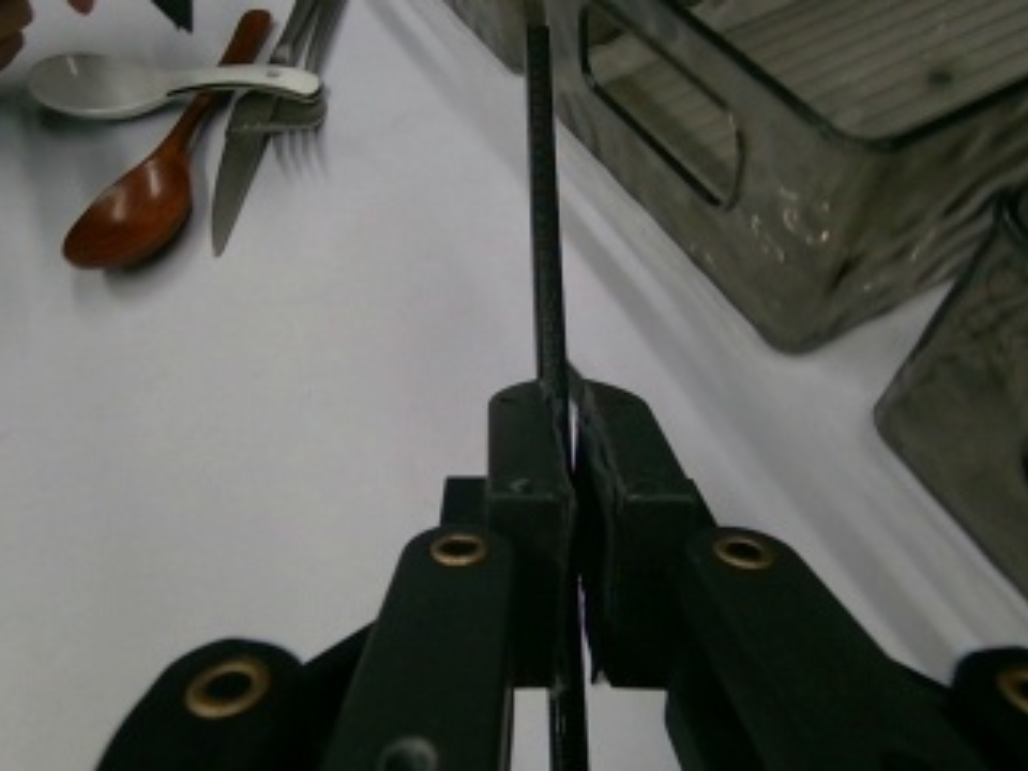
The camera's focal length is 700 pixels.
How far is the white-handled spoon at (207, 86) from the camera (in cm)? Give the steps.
Actual size ≈ 13.5 cm
Edge pixels: (30, 86), (319, 86)
Size in the image = 319 - 30 = 289 px
Distance from the camera = focal length · actual size / size in the image = 700 · 13.5 / 289 = 32.7 cm
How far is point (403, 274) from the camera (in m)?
0.248
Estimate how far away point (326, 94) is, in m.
0.315
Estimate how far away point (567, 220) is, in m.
0.250
